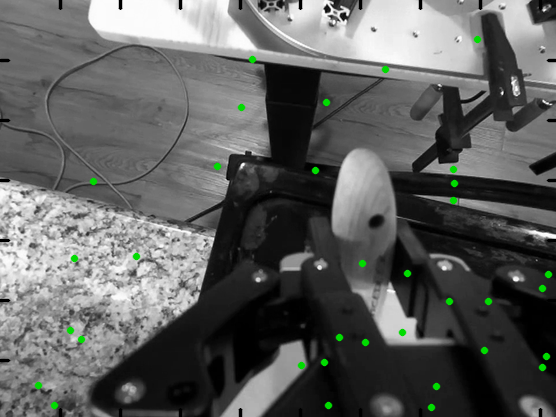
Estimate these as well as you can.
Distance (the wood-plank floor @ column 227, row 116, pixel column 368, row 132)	43.8 cm
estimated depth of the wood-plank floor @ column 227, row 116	131.5 cm
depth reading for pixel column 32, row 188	41.6 cm
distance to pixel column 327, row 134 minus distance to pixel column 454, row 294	120.4 cm
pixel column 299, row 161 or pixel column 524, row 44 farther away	pixel column 299, row 161
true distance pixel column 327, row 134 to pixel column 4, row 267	103.3 cm
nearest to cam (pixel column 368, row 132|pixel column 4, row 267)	pixel column 4, row 267
